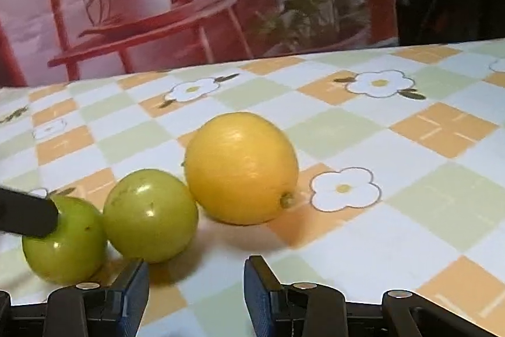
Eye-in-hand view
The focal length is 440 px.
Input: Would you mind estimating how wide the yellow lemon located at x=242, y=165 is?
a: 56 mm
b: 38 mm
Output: a
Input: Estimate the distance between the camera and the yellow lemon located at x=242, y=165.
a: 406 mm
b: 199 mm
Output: b
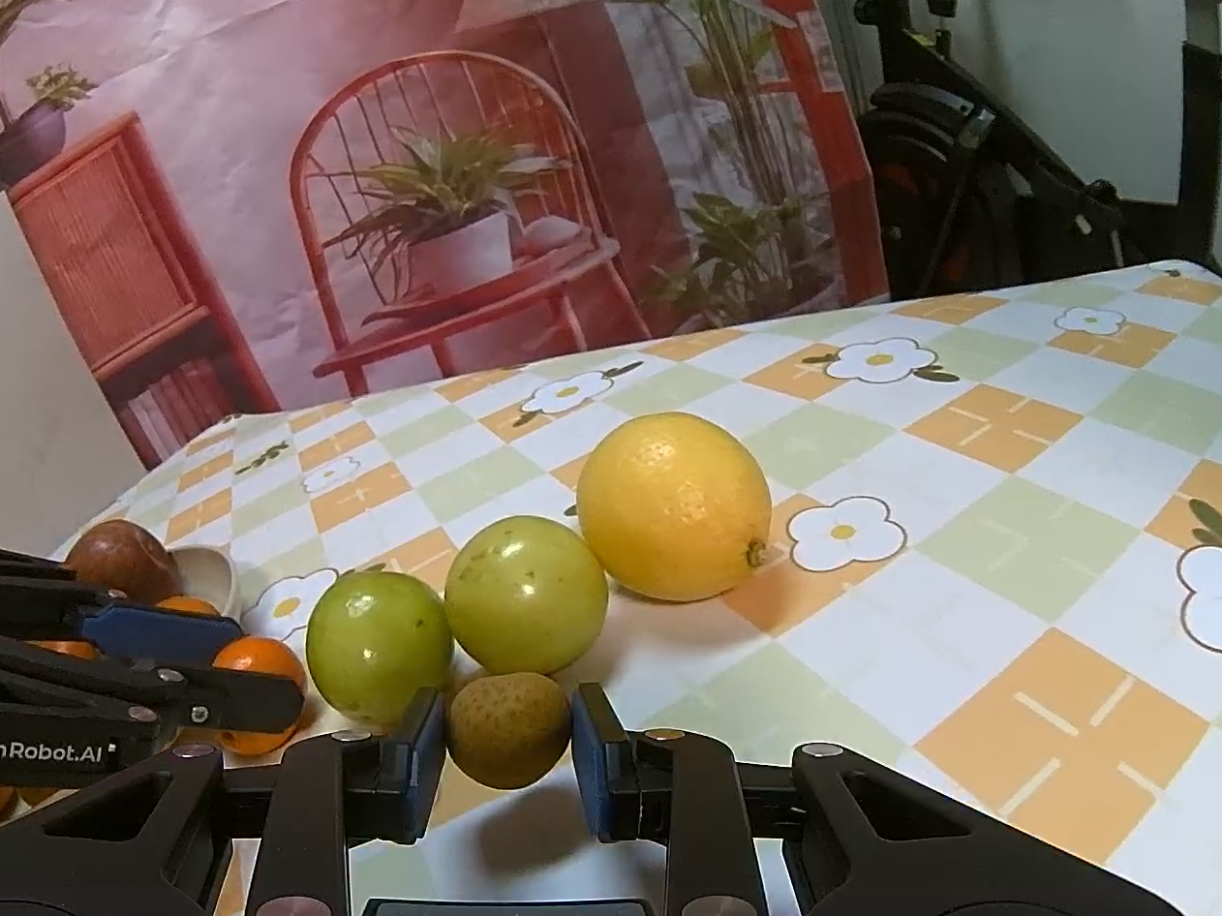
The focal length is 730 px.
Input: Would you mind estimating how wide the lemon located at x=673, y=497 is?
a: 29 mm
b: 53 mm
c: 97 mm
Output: b
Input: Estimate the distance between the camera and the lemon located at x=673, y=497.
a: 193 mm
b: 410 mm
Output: a
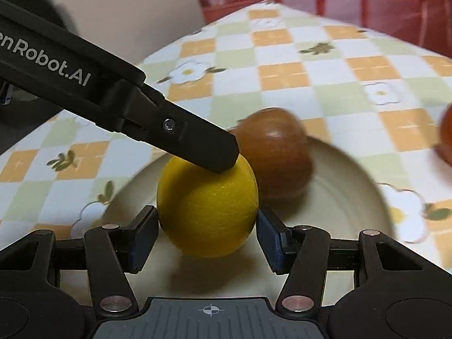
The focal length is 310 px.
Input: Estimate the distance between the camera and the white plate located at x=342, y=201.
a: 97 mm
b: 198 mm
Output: b
